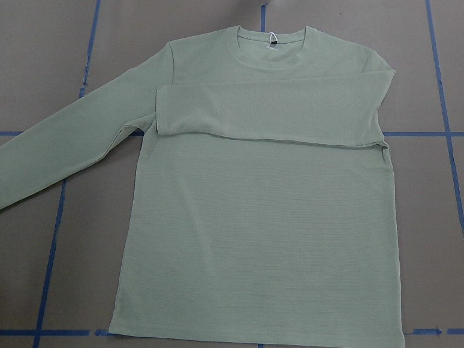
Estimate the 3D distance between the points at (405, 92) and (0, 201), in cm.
87.7
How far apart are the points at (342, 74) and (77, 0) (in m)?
0.669
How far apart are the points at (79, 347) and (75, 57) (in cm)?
63.4
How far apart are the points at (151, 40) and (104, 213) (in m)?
0.427
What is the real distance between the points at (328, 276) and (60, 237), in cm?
52.5
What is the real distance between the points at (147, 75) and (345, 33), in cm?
47.0
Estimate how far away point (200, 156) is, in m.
0.877
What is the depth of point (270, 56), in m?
0.965
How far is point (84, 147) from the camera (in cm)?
88.3
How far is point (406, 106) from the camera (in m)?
0.930
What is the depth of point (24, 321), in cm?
75.9
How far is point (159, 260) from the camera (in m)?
0.800
